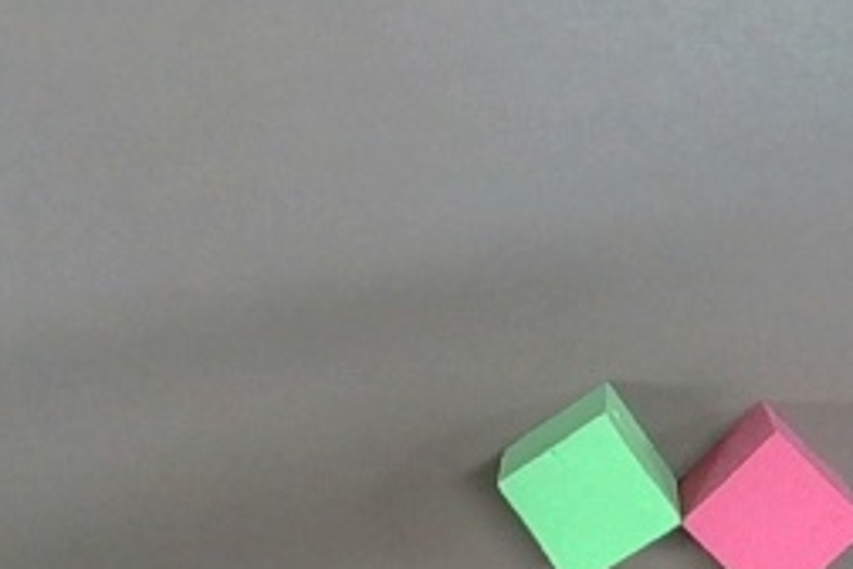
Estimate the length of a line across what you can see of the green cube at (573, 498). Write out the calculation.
Physical span ~ 6.5 cm
Opposite edges: (530, 529), (650, 446)
Span in pixels = sqrt((650 - 530)**2 + (529 - 446)**2) = 146 px
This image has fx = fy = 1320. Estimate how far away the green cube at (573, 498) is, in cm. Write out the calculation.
Depth = focal length * physical span / span in pixels = 1320 * 6.5 / 146 = 58.8 cm
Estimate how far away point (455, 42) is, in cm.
61.8
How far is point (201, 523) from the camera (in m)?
0.653
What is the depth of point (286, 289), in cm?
63.6
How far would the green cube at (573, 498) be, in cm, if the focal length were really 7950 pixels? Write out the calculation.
Depth = focal length * physical span / span in pixels = 7950 * 6.5 / 146 = 353.9 cm
